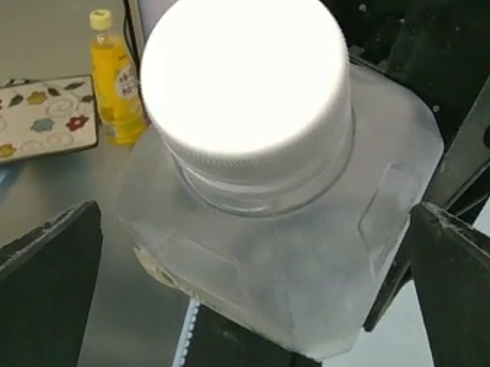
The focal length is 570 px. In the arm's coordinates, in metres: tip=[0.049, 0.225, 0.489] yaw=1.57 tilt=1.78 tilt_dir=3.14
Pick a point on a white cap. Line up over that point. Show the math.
White cap: at (245, 71)
Where the gripper would land: (255, 208)
Offset right in the picture: about -0.001 m
Offset up in the picture: about -0.018 m, after correcting for the viewing angle (in raw pixels, the point is above the landing spot)
Picture right, in the arm's axes = (cos(yaw), sin(yaw)) = (cos(1.57), sin(1.57)) = (0.001, 1.000)
Picture up, in the arm's axes = (-sin(yaw), cos(yaw)) = (-1.000, 0.001)
Move = offset right * picture right + offset up * picture up = -0.001 * (0.001, 1.000) + (-0.018) * (-1.000, 0.001) = (0.018, -0.001) m
New position = tip + move = (0.049, 0.225) + (0.018, -0.001) = (0.067, 0.224) m
Distance to move = sqrt(0.018^2 + (-0.001)^2) = 0.018 m
Lined up already (within 0.02 m)? 0.018 < 0.02, so yes
